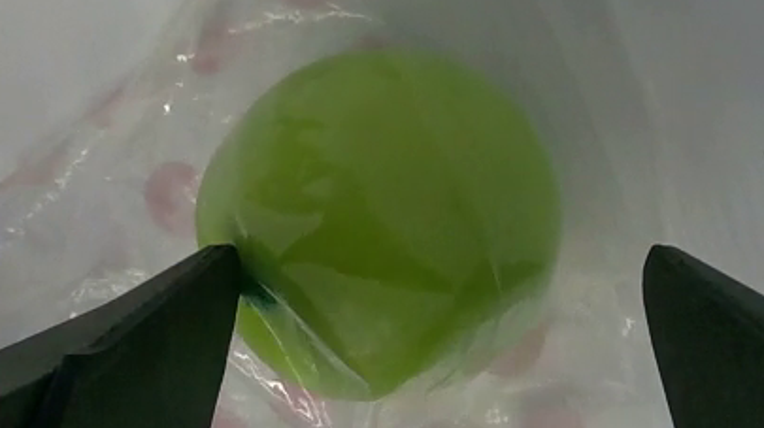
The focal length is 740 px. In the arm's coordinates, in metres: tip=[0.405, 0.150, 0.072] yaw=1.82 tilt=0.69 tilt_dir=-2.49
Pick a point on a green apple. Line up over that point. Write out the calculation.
Green apple: at (383, 189)
Spot straight below the gripper: (438, 264)
Gap right in the picture ~ -0.012 m
Gap up in the picture ~ 0.014 m
Picture right, in the arm's axes = (cos(yaw), sin(yaw)) = (cos(1.82), sin(1.82)) = (-0.247, 0.969)
Picture up, in the arm's axes = (-sin(yaw), cos(yaw)) = (-0.969, -0.247)
Move = gap right * picture right + gap up * picture up = -0.012 * (-0.247, 0.969) + 0.014 * (-0.969, -0.247) = (-0.011, -0.015) m
New position = tip + move = (0.405, 0.150) + (-0.011, -0.015) = (0.394, 0.135) m
Distance to move = sqrt((-0.011)**2 + (-0.015)**2) = 0.019 m
Lined up before the move (within 0.02 m)? 0.019 < 0.02, so yes
